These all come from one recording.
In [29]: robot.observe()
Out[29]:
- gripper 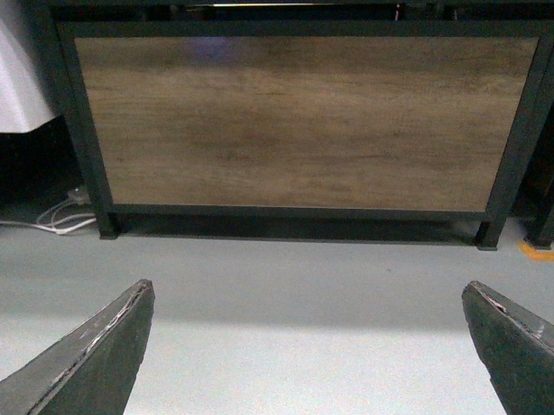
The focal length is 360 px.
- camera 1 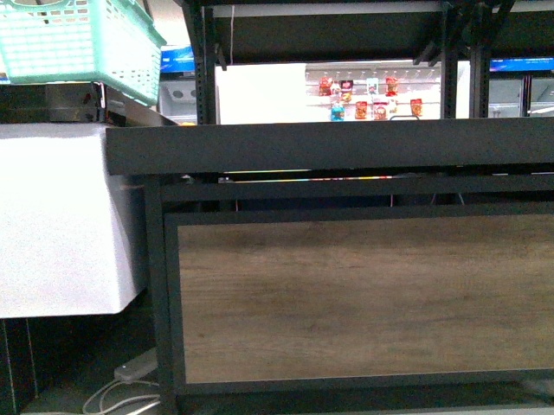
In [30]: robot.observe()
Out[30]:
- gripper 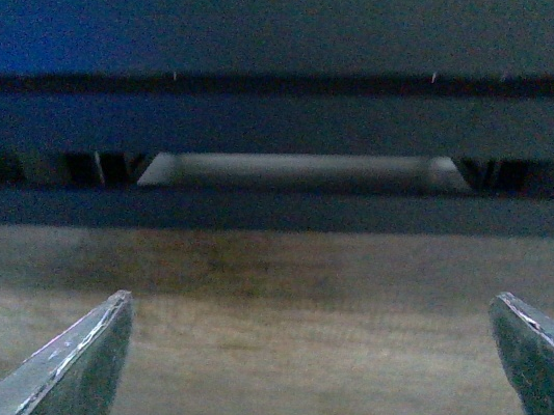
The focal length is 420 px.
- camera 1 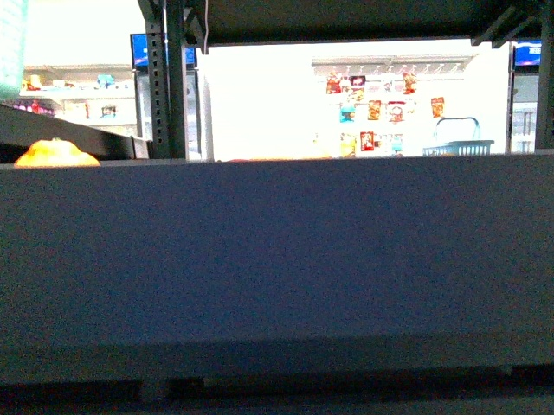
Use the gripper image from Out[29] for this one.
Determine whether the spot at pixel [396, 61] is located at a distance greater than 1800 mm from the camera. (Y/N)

N

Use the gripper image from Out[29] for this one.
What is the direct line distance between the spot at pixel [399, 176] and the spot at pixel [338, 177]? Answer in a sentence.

The distance of the spot at pixel [399, 176] from the spot at pixel [338, 177] is about 145 mm.

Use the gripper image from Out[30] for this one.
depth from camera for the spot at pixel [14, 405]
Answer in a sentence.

The camera sees the spot at pixel [14, 405] at a depth of 62 mm.

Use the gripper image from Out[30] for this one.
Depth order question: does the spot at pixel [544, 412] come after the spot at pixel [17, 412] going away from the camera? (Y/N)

Y

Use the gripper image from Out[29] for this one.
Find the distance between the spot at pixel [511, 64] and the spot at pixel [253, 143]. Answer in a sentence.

As the crow flies, the spot at pixel [511, 64] to the spot at pixel [253, 143] is 557 mm.

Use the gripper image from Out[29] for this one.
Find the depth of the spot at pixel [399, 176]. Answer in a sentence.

Looking through the camera, the spot at pixel [399, 176] is about 853 mm away.

